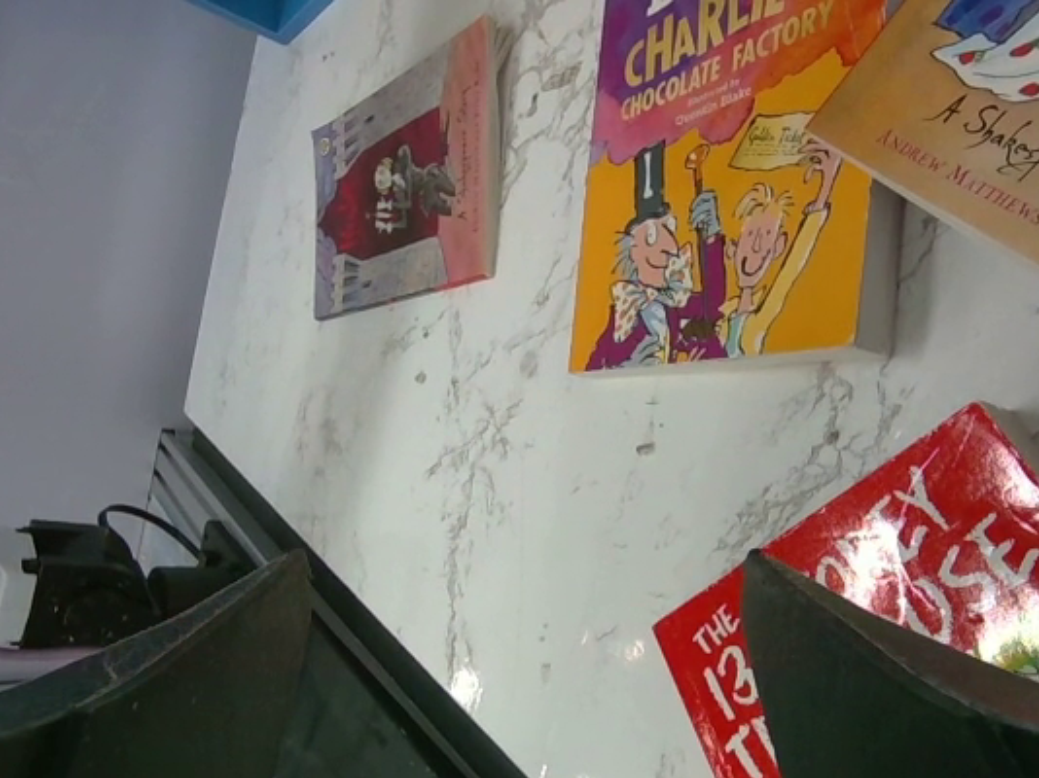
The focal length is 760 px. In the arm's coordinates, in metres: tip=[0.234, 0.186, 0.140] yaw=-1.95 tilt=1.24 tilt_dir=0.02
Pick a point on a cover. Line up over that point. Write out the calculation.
Cover: at (409, 156)
Going straight down, the gripper lands at: (840, 587)
Error right in the picture ~ -0.224 m
Error up in the picture ~ 0.251 m
Picture right, in the arm's axes = (cos(yaw), sin(yaw)) = (cos(-1.95), sin(-1.95)) = (-0.370, -0.929)
Picture up, in the arm's axes = (-sin(yaw), cos(yaw)) = (0.929, -0.370)
Move = error right * picture right + error up * picture up = -0.224 * (-0.370, -0.929) + 0.251 * (0.929, -0.370) = (0.316, 0.115) m
Target = tip + move = (0.234, 0.186) + (0.316, 0.115) = (0.550, 0.301) m
Distance to move = sqrt(0.316**2 + 0.115**2) = 0.336 m
Lined up before the move (within 0.02 m)? 0.336 >= 0.02, so no
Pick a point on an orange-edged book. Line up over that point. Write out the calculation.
Orange-edged book: at (734, 244)
Going straight down, the gripper lands at: (840, 587)
Error right in the picture ~ -0.014 m
Error up in the picture ~ 0.111 m
Picture right, in the arm's axes = (cos(yaw), sin(yaw)) = (cos(-1.95), sin(-1.95)) = (-0.370, -0.929)
Picture up, in the arm's axes = (-sin(yaw), cos(yaw)) = (0.929, -0.370)
Move = error right * picture right + error up * picture up = -0.014 * (-0.370, -0.929) + 0.111 * (0.929, -0.370) = (0.108, -0.028) m
Target = tip + move = (0.234, 0.186) + (0.108, -0.028) = (0.342, 0.158) m
Distance to move = sqrt(0.108**2 + (-0.028)**2) = 0.112 m
Lined up before the move (within 0.02 m)? 0.112 >= 0.02, so no
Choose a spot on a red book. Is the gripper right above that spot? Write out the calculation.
Red book: at (954, 543)
Going straight down, the gripper lands at: (840, 587)
Error right in the picture ~ 0.042 m
Error up in the picture ~ 0.008 m
Picture right, in the arm's axes = (cos(yaw), sin(yaw)) = (cos(-1.95), sin(-1.95)) = (-0.370, -0.929)
Picture up, in the arm's axes = (-sin(yaw), cos(yaw)) = (0.929, -0.370)
Move = error right * picture right + error up * picture up = 0.042 * (-0.370, -0.929) + 0.008 * (0.929, -0.370) = (-0.008, -0.042) m
Target = tip + move = (0.234, 0.186) + (-0.008, -0.042) = (0.226, 0.144) m
Distance to move = sqrt((-0.008)**2 + (-0.042)**2) = 0.043 m
Lined up (within 0.02 m)? 0.043 >= 0.02, so no
